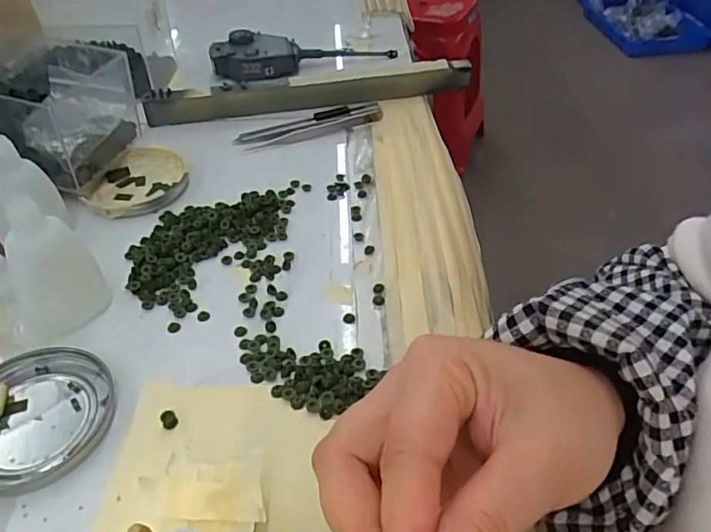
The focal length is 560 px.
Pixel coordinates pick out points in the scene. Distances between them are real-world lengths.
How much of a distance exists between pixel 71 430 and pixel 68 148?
217 millimetres

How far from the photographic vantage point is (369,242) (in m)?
0.38

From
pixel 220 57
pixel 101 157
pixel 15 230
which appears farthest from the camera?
pixel 220 57

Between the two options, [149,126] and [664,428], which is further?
[149,126]

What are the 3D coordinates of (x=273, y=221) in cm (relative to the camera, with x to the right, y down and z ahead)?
(-5.7, -3.1, 39.6)

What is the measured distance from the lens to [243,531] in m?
0.21

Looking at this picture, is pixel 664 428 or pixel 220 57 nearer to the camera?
pixel 664 428

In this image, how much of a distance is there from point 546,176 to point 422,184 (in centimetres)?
157.1

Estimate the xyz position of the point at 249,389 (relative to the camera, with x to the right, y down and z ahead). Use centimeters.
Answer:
(-5.6, 6.5, 29.8)

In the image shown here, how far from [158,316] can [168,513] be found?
0.471 feet

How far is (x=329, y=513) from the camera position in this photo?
0.17m

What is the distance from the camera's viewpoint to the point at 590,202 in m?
1.86

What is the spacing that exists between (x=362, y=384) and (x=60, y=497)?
5.88 inches

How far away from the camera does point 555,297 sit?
236 millimetres

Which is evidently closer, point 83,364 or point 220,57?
point 83,364

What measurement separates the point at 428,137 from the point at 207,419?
0.970ft

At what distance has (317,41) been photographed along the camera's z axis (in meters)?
1.28

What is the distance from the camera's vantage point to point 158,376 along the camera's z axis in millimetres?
305

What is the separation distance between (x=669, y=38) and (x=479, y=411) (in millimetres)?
2730

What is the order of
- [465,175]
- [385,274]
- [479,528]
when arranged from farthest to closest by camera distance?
[465,175], [385,274], [479,528]

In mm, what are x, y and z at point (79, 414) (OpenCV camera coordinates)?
(-141, 76, 288)

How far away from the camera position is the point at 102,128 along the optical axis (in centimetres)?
43.2

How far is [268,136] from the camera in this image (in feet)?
1.58
